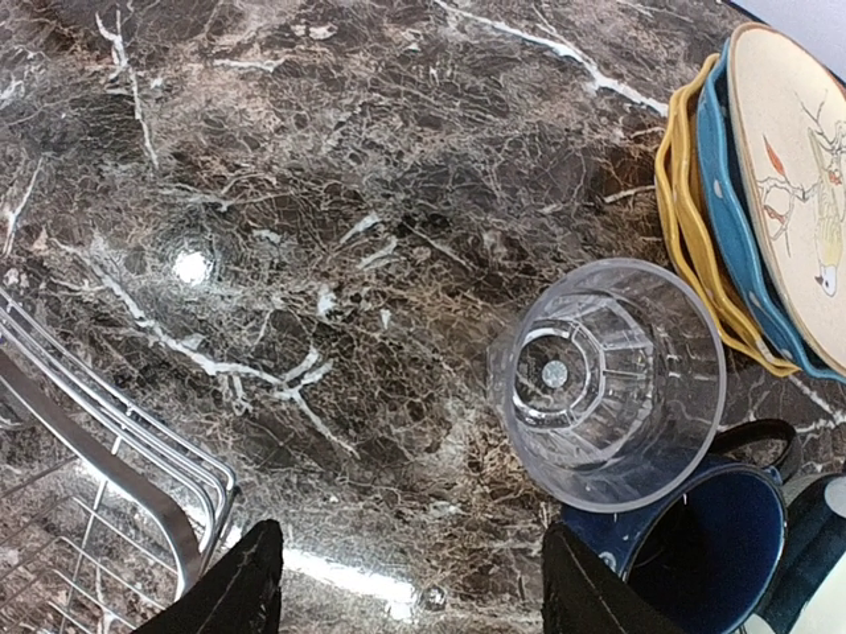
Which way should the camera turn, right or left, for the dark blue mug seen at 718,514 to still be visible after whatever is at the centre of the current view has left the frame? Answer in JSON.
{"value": "right"}
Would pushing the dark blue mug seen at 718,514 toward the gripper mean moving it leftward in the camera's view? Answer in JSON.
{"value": "yes"}
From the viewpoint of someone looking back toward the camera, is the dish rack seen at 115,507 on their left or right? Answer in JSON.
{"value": "right"}
